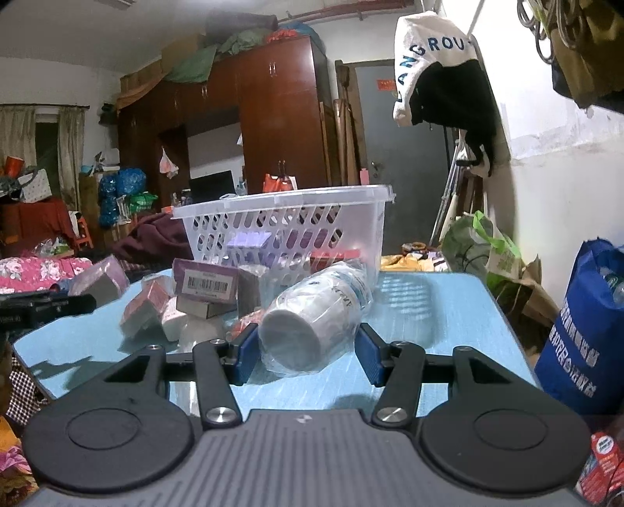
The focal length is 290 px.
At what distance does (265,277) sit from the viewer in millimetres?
270

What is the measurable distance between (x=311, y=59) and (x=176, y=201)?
2216mm

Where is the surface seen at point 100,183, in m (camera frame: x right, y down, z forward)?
(-2.598, -0.959, 2.823)

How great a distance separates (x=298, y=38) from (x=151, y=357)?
294.0 cm

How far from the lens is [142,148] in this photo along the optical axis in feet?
9.794

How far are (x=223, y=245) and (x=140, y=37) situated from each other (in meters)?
3.983

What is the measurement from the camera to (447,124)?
3.560 ft

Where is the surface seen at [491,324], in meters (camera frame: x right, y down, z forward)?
(0.182, 0.064, 0.245)

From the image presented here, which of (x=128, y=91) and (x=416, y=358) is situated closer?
(x=416, y=358)

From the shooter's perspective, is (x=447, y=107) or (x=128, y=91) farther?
(x=128, y=91)

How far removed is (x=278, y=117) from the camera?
7.913 feet

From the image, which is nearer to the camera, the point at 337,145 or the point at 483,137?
the point at 483,137

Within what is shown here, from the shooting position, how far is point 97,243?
2.949 meters

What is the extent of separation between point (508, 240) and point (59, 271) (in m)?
2.449

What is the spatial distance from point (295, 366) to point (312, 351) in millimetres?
11

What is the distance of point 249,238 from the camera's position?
342 millimetres

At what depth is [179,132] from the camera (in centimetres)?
300.8

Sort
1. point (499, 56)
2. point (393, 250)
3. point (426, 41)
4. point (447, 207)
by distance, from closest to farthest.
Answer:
point (499, 56)
point (426, 41)
point (447, 207)
point (393, 250)

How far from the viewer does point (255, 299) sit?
269 mm

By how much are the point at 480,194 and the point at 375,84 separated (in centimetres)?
170.0

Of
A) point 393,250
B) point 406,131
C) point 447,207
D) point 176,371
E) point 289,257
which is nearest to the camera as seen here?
point 176,371

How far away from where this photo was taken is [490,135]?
1033mm

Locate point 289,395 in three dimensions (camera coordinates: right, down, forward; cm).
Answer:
(-1.4, 9.5, 19.0)
